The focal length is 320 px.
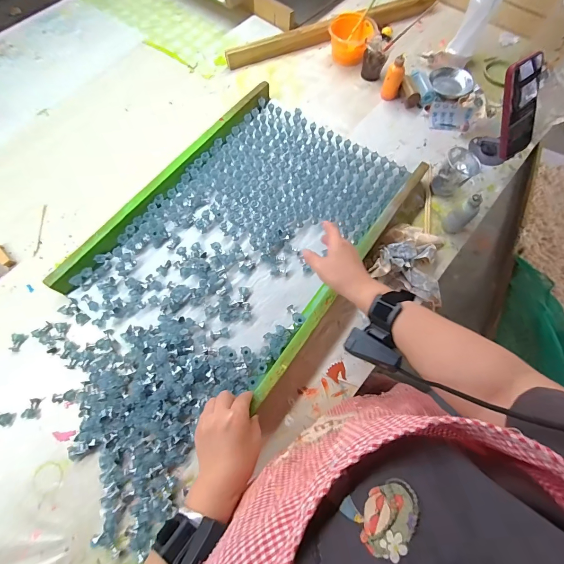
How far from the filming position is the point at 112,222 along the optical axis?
0.57m

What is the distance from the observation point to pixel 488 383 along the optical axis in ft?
1.09

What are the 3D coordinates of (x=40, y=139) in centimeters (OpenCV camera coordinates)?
(-51.5, -30.5, 67.5)

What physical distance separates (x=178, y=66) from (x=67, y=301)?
629 millimetres

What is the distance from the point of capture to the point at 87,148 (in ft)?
2.23

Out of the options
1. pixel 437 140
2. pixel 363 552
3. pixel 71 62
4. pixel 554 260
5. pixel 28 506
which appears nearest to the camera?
pixel 363 552

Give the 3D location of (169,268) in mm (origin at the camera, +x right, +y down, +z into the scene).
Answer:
(-203, -24, 568)

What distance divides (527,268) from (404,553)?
1794mm

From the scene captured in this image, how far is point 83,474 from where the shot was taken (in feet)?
1.47

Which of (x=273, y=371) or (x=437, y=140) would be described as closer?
(x=273, y=371)

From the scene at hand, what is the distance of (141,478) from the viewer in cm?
44.5

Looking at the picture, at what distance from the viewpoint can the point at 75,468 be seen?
45.1cm

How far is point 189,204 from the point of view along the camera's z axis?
611 millimetres

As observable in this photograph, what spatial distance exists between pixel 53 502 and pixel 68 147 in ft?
2.14

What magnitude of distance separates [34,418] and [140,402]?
0.17m

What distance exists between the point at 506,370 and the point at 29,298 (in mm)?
709

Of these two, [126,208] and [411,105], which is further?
[411,105]

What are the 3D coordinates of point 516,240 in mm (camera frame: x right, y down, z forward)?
(1201, -214, 1616)

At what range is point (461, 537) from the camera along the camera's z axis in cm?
13.6

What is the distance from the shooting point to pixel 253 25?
2.763 feet

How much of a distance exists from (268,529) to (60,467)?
43.5 cm

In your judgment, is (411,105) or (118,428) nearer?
(118,428)

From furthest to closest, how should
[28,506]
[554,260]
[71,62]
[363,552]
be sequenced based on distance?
[554,260], [71,62], [28,506], [363,552]
